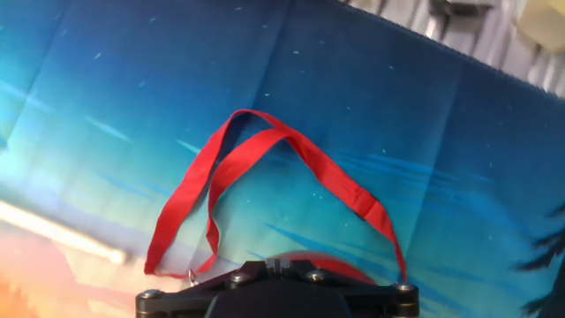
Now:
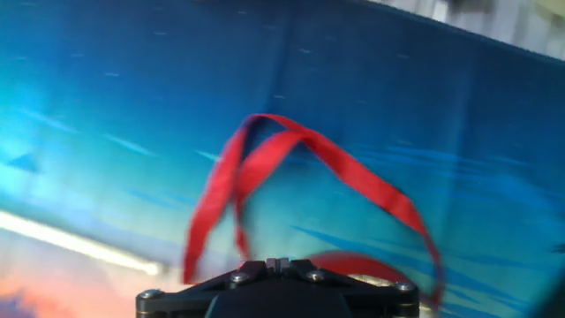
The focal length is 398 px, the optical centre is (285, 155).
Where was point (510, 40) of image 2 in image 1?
[492, 63]
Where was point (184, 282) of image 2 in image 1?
[150, 272]
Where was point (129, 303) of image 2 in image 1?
[90, 291]
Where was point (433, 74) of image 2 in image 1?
[417, 88]
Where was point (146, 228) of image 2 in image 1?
[116, 214]
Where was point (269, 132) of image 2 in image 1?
[255, 129]
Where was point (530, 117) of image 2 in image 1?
[503, 139]
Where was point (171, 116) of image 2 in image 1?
[153, 101]
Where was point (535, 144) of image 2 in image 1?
[505, 165]
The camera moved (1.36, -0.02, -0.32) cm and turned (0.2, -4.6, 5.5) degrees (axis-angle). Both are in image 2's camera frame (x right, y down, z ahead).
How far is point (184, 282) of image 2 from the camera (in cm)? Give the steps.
Same point in image 1: (150, 272)
Lens distortion: small
With the camera's turn undone = (150, 272) rotated by (-0.2, 4.6, -5.5) degrees = (196, 282)
Parallax in x = 196 − 184 = 12 px
Pixels from centre = 196 − 285 = -89 px
Depth = (focal length × move right − pixels from centre × move ahead) ÷ parallax = (398 × 1.36 − (-89) × (-0.32)) ÷ 12 = (541.28 − 28.48) ÷ 12 = 512.8 ÷ 12 = 42.7 cm
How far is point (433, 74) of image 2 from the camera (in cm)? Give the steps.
Same point in image 1: (417, 88)
Lens distortion: small
With the camera's turn undone = (417, 88) rotated by (-0.2, 4.6, -5.5) degrees = (446, 73)
Parallax in x = 446 − 433 = 13 px
Pixels from centre = 446 − 285 = 161 px
Depth = (focal length × move right − pixels from centre × move ahead) ÷ parallax = (398 × 1.36 − 161 × (-0.32)) ÷ 13 = (541.28 − (-51.52)) ÷ 13 = 592.8 ÷ 13 = 45.6 cm
